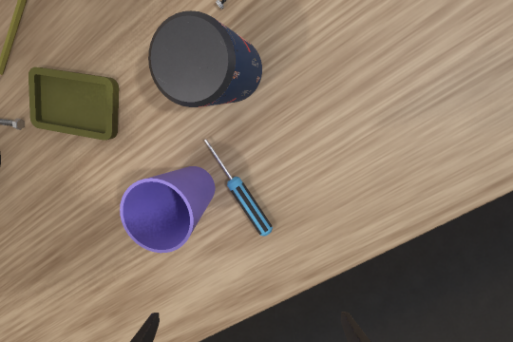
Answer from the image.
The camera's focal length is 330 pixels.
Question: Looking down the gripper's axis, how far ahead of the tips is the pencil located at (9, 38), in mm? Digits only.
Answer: 293

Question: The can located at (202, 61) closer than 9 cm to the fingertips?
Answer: no

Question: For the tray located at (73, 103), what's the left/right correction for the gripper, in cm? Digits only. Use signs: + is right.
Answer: -21.0

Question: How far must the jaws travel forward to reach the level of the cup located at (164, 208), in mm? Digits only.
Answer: 232

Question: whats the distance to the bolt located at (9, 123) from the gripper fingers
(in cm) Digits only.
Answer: 42.6

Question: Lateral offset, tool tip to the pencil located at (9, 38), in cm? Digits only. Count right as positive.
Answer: -28.0

